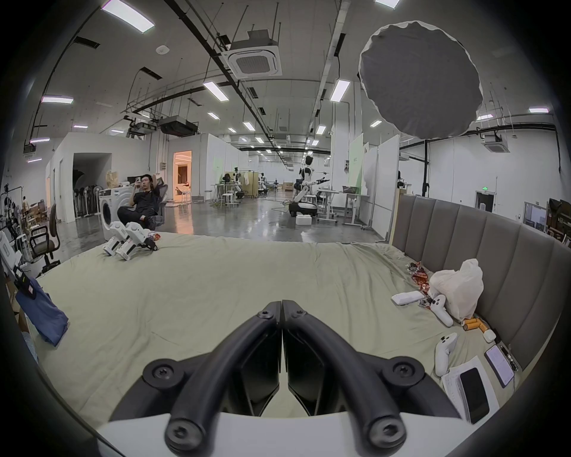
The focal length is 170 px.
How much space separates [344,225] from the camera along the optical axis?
3638mm

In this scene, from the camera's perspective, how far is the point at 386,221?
2514 mm

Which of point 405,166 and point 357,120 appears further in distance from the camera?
point 405,166

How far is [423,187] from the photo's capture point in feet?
3.514

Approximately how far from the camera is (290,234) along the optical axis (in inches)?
113.37

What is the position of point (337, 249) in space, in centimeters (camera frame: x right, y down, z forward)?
(28.9, 11.6, 91.8)

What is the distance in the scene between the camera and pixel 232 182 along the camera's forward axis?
20.044 ft

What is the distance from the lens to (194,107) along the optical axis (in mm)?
5111

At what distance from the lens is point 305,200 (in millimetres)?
4551

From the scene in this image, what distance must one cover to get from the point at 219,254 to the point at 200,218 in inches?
139.08

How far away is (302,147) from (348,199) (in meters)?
3.536

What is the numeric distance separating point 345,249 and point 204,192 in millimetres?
6553

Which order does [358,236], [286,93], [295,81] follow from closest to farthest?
[358,236] < [295,81] < [286,93]

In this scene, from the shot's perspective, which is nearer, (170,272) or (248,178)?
(170,272)

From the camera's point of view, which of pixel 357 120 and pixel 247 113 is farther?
pixel 247 113

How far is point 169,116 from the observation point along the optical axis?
4.810 meters

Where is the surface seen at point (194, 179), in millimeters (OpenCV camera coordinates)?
(-3777, -2040, 6137)

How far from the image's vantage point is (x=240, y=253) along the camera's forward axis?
2.668 feet

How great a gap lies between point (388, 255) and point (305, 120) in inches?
297.24

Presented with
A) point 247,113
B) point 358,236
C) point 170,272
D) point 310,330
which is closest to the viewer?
point 310,330

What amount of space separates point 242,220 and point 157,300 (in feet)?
11.447

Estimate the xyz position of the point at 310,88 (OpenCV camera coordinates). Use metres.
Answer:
(0.901, -5.133, 4.749)

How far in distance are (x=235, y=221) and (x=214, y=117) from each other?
5.508 metres
